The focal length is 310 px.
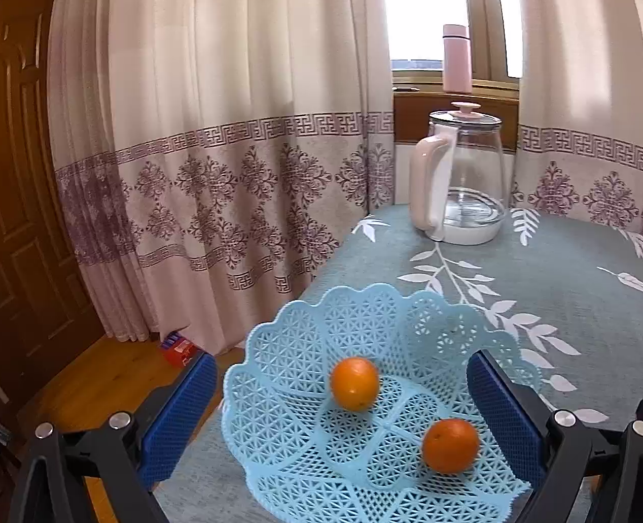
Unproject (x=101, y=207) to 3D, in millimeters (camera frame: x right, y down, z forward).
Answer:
(-916, -226, 1050)

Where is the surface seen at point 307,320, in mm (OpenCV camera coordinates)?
(-12, 48, 252)

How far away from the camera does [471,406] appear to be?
205 millimetres

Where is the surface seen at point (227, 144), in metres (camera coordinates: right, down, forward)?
(-0.232, -0.284, 0.703)

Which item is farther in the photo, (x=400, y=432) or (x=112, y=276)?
(x=112, y=276)

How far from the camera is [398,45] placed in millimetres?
668

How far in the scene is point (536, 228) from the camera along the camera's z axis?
17.67 inches

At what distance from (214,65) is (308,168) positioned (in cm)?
35.1

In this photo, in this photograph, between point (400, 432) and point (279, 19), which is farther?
point (279, 19)

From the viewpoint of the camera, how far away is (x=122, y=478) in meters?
0.046

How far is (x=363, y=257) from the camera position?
40.7cm

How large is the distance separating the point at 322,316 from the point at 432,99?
1.776 feet

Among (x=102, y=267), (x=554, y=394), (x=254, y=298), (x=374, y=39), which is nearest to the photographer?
(x=554, y=394)

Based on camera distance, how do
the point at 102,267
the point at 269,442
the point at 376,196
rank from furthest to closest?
1. the point at 102,267
2. the point at 376,196
3. the point at 269,442

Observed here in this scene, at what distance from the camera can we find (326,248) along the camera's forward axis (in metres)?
0.758

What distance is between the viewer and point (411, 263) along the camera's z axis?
1.286 ft

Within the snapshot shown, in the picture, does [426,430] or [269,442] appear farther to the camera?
[426,430]

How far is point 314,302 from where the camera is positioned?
12.98 inches

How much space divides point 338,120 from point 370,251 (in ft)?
1.096

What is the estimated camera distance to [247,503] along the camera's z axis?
0.159 metres

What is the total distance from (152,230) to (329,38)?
0.887m

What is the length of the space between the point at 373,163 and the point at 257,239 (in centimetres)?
37.2

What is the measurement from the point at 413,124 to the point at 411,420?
0.590 m
